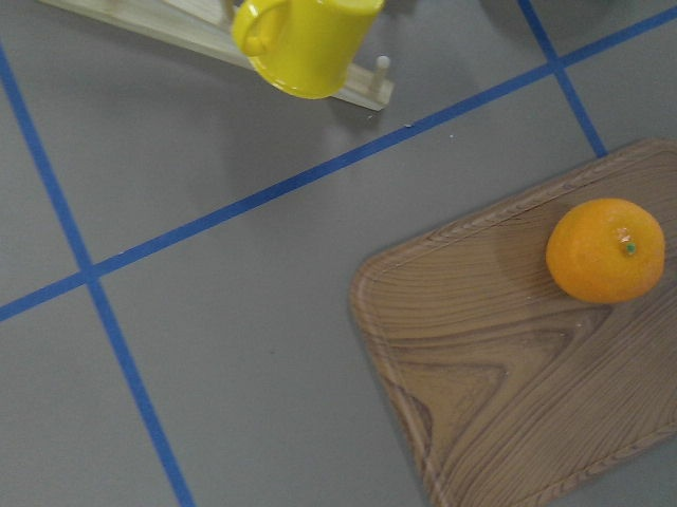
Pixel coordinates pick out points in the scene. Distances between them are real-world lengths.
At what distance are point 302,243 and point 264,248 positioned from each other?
28 mm

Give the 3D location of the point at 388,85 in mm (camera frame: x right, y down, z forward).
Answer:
(38, -130, 375)

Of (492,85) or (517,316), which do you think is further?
(492,85)

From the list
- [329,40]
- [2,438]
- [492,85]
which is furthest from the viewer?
[492,85]

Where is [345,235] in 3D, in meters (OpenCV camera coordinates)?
(0.005, -0.016, 0.379)

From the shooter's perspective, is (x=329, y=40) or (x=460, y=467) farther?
(x=460, y=467)

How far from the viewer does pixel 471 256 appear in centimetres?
37.1

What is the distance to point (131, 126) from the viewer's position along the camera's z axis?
0.374m

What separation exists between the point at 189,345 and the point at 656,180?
385 millimetres

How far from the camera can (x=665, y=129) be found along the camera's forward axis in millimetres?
408

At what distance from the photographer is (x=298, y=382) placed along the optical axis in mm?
365

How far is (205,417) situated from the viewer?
0.358m

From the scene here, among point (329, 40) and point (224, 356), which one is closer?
point (329, 40)

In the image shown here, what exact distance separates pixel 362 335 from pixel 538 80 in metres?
0.254

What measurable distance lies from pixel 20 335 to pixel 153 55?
0.231 metres

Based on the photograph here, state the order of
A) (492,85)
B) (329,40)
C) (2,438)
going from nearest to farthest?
(329,40) < (2,438) < (492,85)

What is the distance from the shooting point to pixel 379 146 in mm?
388

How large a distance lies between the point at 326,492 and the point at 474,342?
15.5cm

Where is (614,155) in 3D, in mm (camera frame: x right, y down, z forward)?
(221, -80, 393)

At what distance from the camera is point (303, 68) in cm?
30.8

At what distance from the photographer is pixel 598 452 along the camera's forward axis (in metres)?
0.365

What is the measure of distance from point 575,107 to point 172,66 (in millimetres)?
326

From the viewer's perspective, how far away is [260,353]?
365 mm
